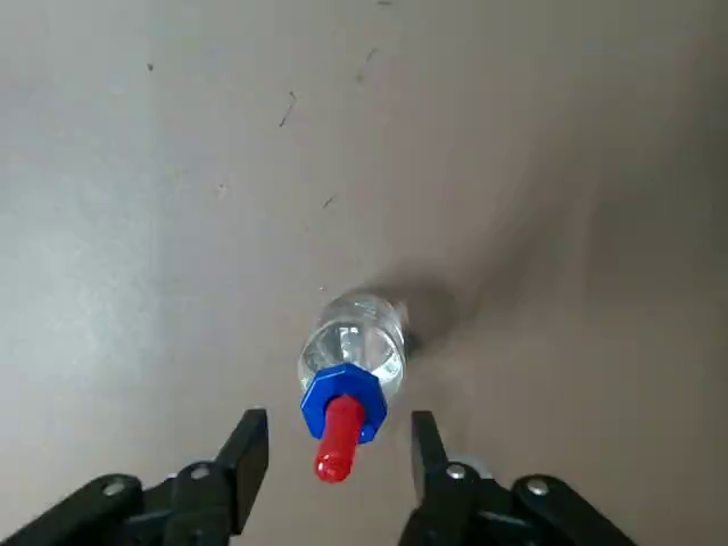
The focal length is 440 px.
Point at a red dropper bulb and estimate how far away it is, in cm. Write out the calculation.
Pixel: (345, 412)
Opposite edges: (323, 434), (356, 444)
Size in pixels = √((356 - 323)² + (444 - 434)²) = 34 px
True size ≈ 1.3 cm
Distance from the camera = focal length × true size / size in pixels = 440 × 1.3 / 34 = 16.8 cm
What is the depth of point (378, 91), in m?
0.258
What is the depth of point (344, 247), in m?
0.278
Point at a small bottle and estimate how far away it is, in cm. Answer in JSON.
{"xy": [353, 357], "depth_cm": 20.6}
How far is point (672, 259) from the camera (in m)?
0.272
